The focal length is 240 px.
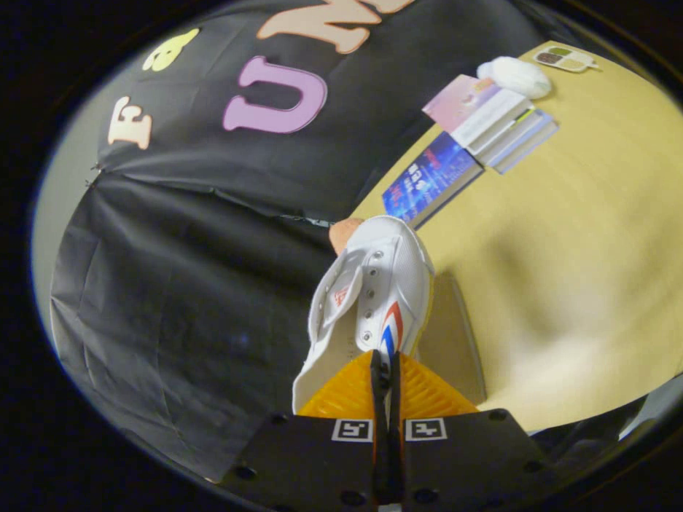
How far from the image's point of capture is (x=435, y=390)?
87 millimetres

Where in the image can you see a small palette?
(564, 59)

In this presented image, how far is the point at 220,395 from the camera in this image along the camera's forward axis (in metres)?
0.606

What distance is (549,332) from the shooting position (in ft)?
0.686

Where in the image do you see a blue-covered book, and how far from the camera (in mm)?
(428, 178), 475 mm

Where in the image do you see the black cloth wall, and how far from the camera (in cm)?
[192,269], 76.6 cm

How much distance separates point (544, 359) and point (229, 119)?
3.341 feet

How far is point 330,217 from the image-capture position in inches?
40.12

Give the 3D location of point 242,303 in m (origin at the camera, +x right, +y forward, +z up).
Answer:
(-0.349, 0.766, -0.180)

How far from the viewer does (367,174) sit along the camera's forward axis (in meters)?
0.839

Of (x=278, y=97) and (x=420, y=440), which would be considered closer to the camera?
(x=420, y=440)

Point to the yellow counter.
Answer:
(608,246)

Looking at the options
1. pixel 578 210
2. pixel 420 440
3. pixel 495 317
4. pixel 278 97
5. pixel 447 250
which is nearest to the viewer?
pixel 420 440

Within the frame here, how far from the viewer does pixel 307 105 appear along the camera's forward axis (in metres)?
0.589

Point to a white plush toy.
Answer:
(517,76)

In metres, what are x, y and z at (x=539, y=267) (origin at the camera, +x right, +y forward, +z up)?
(0.272, 0.250, -0.017)

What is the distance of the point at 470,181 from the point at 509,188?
93mm

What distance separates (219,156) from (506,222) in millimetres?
899

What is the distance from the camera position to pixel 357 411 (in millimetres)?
78

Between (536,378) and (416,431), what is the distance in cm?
30.5

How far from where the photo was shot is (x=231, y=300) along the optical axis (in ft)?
2.492

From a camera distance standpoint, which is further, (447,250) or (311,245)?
(311,245)
